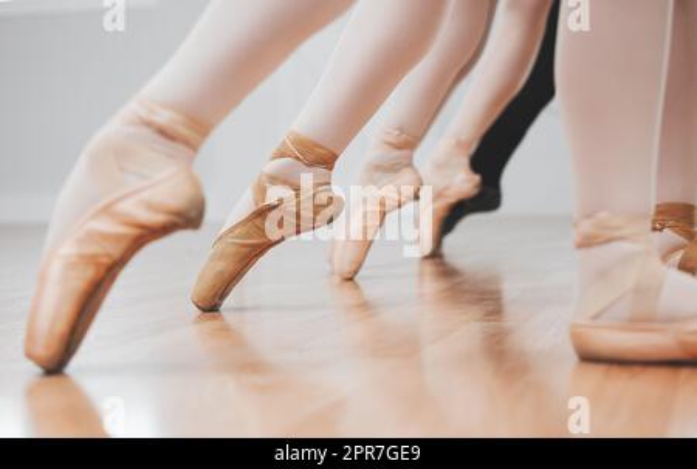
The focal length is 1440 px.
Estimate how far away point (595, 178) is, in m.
1.357
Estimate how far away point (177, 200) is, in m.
1.260
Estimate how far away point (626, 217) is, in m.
1.351
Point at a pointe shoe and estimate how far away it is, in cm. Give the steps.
Location: (112, 239)
Opposite edges: (31, 359), (189, 121)
Size in pixels = sqrt((189 - 31)^2 + (359 - 121)^2) = 286 px
Physical size: about 25.0 cm
Depth = focal length * physical size / size in pixels = 1440 * 25.0 / 286 = 125.9 cm
